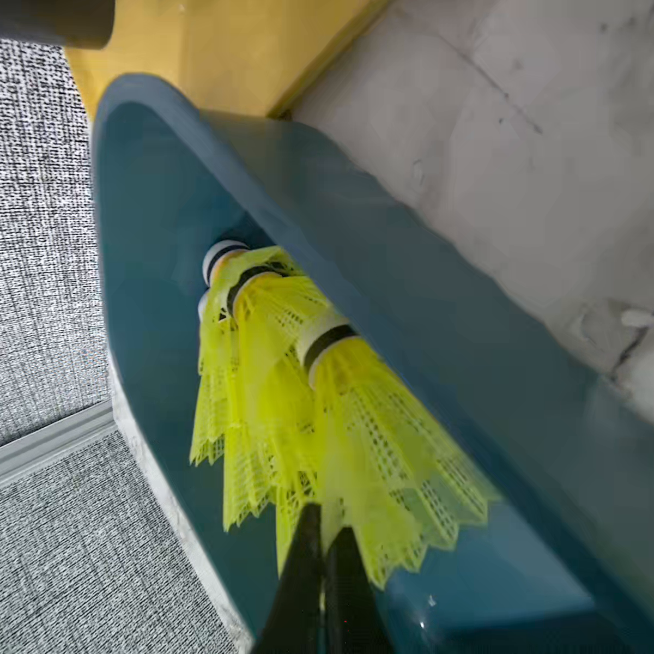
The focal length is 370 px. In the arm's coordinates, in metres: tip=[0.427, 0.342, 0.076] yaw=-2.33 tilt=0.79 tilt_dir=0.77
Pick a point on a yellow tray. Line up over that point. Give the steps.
Yellow tray: at (242, 53)
Going straight down, the gripper lands at: (439, 417)
Offset right in the picture ≈ -0.102 m
Offset up in the picture ≈ 0.114 m
Picture right, in the arm's axes = (cos(yaw), sin(yaw)) = (cos(-2.33), sin(-2.33)) = (-0.688, -0.725)
Picture up, in the arm's axes = (-sin(yaw), cos(yaw)) = (0.725, -0.688)
Move = offset right * picture right + offset up * picture up = -0.102 * (-0.688, -0.725) + 0.114 * (0.725, -0.688) = (0.153, -0.004) m
Goal = tip + move = (0.427, 0.342) + (0.153, -0.004) = (0.580, 0.338) m
Distance to move = sqrt(0.153^2 + (-0.004)^2) = 0.153 m
Lined up before the move (within 0.02 m)? 0.153 >= 0.02, so no
